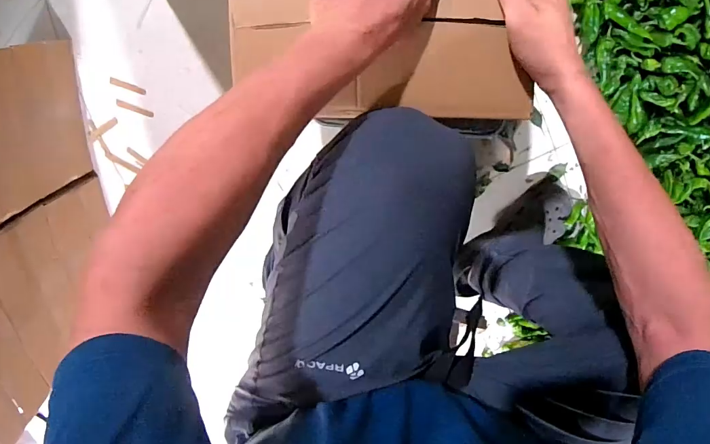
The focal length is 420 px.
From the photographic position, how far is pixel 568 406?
0.368 meters

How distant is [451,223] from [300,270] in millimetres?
133

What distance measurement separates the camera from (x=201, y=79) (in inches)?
26.84

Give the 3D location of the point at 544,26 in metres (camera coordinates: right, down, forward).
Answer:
(0.154, -0.161, 0.290)

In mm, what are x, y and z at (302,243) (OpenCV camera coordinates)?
(-45, 19, 351)

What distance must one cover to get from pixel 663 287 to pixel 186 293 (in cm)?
34.1

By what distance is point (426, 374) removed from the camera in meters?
0.405

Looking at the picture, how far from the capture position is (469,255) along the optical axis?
27.69 inches

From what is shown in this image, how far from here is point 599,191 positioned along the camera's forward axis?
0.307 m

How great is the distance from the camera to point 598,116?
0.291m

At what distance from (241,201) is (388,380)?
0.213 m

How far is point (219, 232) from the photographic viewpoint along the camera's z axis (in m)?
0.245

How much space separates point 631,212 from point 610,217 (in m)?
0.022

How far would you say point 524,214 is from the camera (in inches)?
26.44

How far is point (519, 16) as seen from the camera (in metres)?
0.294

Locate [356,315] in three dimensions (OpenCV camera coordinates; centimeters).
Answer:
(0.1, 7.7, 34.0)
